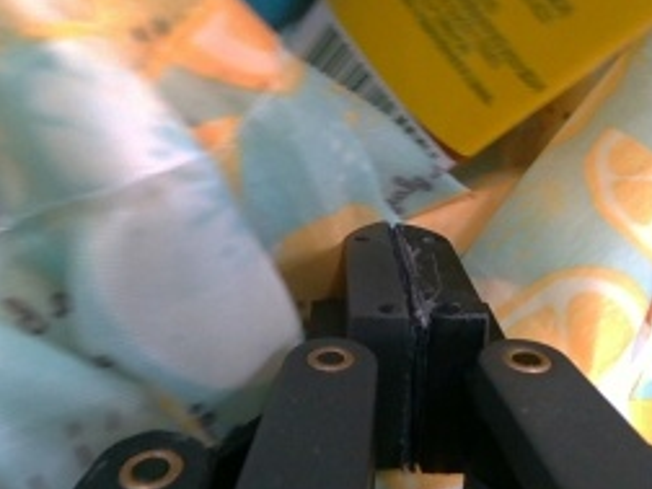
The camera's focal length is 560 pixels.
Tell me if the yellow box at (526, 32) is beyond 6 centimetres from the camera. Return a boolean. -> True
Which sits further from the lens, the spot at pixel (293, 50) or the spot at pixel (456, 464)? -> The spot at pixel (293, 50).
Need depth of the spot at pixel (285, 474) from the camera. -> 5.3 centimetres.
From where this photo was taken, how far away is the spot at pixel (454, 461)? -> 8.2 centimetres.
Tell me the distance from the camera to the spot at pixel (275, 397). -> 6.5 centimetres.
